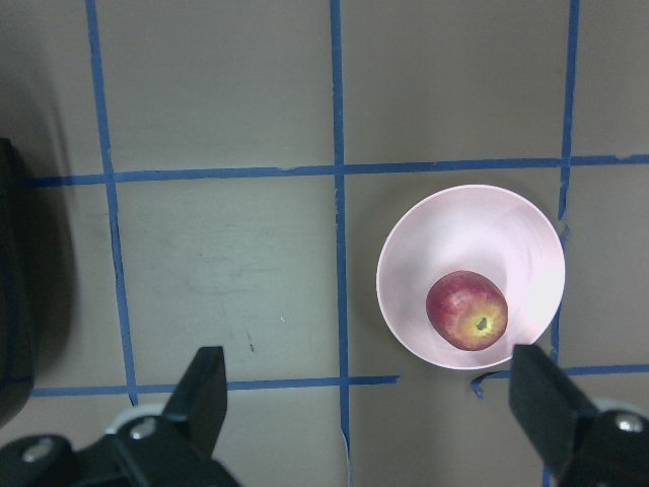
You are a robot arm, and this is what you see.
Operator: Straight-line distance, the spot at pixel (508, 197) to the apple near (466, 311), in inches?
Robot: 5.0 inches.
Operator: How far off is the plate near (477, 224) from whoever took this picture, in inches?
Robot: 19.8 inches.
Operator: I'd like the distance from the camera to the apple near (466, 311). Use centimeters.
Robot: 45.0 centimeters.
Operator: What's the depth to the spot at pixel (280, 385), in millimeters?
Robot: 537 millimeters.
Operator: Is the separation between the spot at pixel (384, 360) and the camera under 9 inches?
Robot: No.
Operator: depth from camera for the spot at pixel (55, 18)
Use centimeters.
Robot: 46.4 centimeters.
